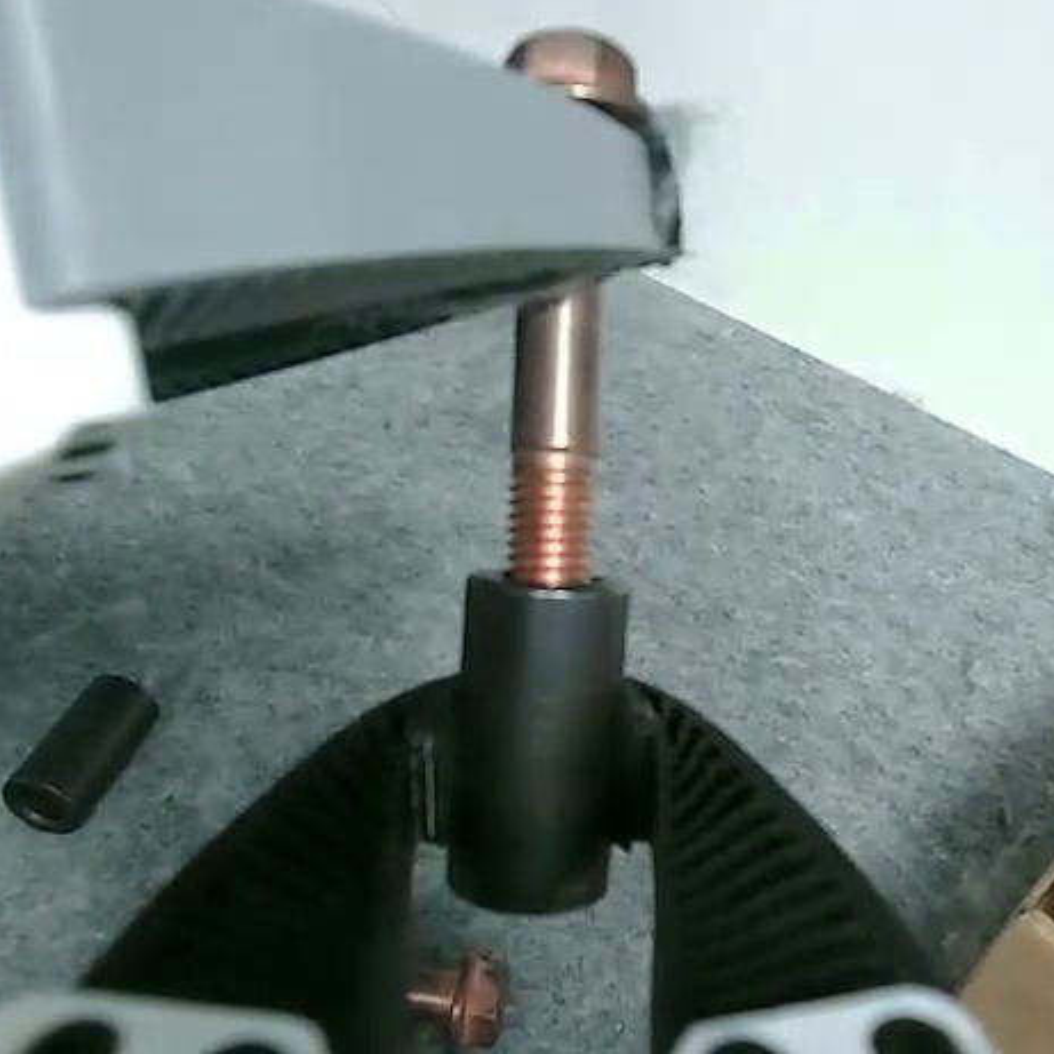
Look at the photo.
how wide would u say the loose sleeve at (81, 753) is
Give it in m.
0.019
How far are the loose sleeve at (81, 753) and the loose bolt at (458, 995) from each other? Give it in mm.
99
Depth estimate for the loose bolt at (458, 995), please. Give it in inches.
7.9
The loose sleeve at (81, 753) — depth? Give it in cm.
22.8
